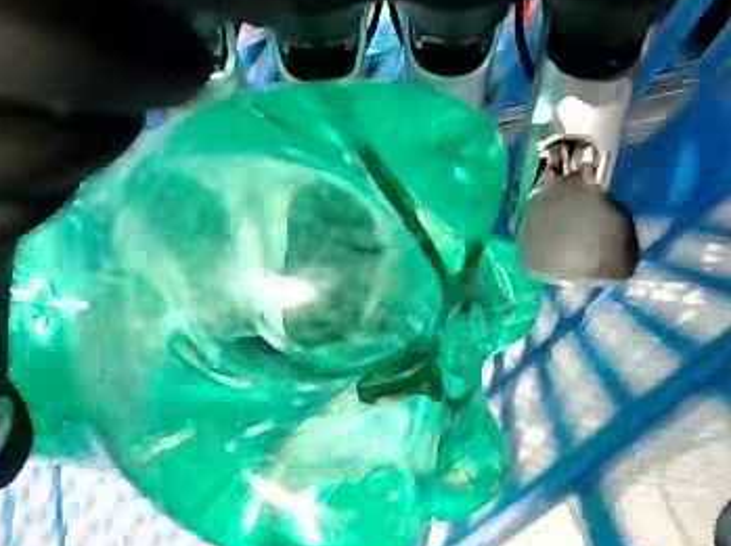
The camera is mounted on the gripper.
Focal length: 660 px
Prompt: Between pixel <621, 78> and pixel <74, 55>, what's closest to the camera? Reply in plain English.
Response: Between pixel <621, 78> and pixel <74, 55>, the one that comes first in depth is pixel <74, 55>.

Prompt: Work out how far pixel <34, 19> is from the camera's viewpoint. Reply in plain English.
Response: Measured from the camera, pixel <34, 19> is 5.7 cm away.

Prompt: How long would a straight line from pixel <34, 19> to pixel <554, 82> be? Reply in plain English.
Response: The actual distance between pixel <34, 19> and pixel <554, 82> is close to 8.7 cm.

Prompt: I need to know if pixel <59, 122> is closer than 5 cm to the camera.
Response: no

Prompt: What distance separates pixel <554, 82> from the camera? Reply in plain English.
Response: The depth of pixel <554, 82> is 12.0 cm.

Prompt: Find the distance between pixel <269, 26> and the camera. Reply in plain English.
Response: The camera depth at pixel <269, 26> is 7.6 cm.

